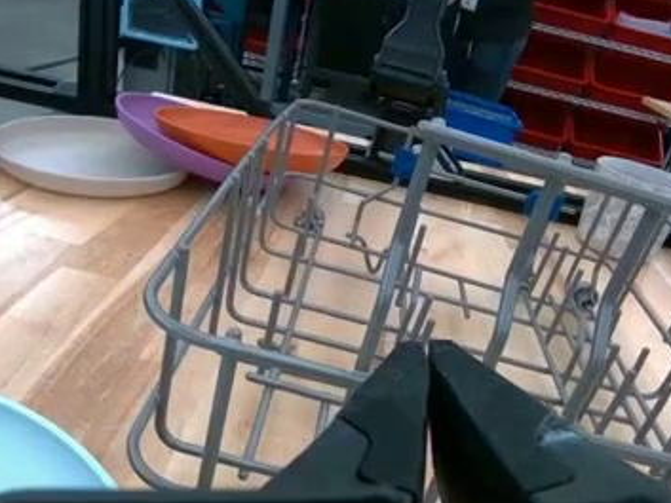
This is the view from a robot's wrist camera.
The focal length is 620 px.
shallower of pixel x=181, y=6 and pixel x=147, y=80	Pixel x=181, y=6.
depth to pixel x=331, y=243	54.1 centimetres.
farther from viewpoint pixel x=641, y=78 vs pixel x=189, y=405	Pixel x=641, y=78.
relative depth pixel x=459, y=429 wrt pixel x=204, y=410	-25.8 centimetres.
